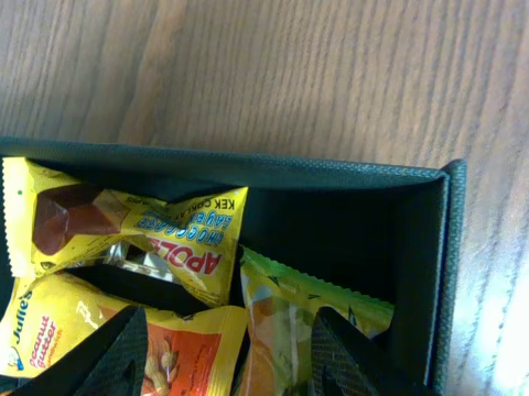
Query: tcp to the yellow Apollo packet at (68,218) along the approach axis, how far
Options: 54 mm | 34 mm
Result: 54 mm
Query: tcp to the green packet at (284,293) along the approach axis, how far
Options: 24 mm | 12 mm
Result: 24 mm
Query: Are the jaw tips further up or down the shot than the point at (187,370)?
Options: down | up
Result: up
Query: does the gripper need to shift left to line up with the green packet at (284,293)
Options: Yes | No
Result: No
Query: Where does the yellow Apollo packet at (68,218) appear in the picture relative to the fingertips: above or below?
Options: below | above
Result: above
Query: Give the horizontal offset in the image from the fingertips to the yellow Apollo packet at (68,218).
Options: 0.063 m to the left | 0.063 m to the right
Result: 0.063 m to the left
